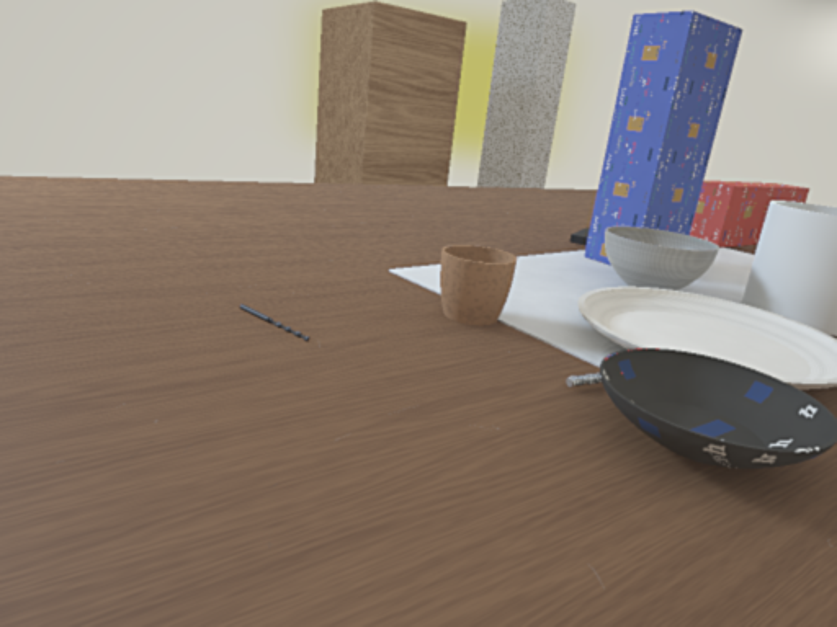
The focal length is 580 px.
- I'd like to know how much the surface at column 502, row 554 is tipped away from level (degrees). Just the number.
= 0
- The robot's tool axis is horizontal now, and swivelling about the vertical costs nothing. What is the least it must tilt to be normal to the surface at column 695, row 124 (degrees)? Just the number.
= 0
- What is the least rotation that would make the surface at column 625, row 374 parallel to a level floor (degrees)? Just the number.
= 46
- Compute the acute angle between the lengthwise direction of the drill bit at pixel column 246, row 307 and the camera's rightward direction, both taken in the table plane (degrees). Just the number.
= 41
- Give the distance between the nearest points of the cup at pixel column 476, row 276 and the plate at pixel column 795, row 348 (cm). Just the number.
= 4.4
